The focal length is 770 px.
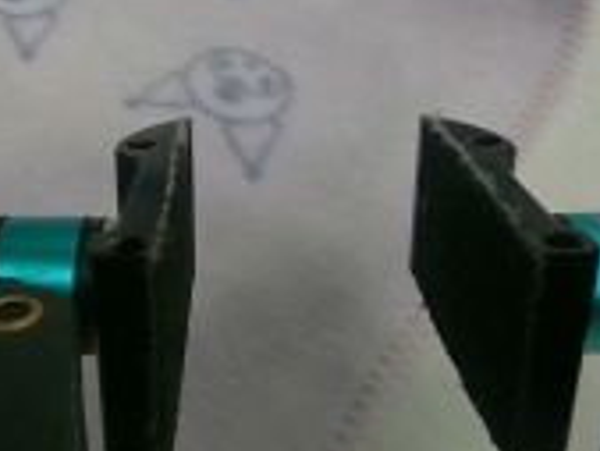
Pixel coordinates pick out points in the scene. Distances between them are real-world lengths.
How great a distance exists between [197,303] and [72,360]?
0.205 ft

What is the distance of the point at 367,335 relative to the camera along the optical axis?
126 millimetres

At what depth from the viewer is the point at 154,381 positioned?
0.244ft

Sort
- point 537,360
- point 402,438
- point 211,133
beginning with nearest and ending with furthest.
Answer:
point 537,360 → point 402,438 → point 211,133

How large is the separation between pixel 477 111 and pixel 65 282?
0.308 feet

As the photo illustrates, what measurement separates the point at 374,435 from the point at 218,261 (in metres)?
0.037

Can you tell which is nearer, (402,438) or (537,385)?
(537,385)

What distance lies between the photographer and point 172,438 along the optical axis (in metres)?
0.083

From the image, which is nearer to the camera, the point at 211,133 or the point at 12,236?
the point at 12,236

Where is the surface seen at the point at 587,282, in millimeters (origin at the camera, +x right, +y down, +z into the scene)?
(26, 5, 74)

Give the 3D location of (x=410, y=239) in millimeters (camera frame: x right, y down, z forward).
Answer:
(18, 2, 134)

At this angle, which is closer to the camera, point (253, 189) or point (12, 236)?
point (12, 236)

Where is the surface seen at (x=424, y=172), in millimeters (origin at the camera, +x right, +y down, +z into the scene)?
(16, -7, 102)

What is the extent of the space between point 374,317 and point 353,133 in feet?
0.115

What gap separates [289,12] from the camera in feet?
0.505

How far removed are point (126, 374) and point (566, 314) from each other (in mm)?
42

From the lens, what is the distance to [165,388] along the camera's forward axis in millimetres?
78

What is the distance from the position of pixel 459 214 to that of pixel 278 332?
0.044 m

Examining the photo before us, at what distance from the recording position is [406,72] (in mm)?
149

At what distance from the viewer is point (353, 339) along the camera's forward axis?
12.5 centimetres

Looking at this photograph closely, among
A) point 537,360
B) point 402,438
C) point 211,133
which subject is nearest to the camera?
point 537,360

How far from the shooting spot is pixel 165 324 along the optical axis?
0.076 m

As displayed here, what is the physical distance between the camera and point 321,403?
0.121 metres
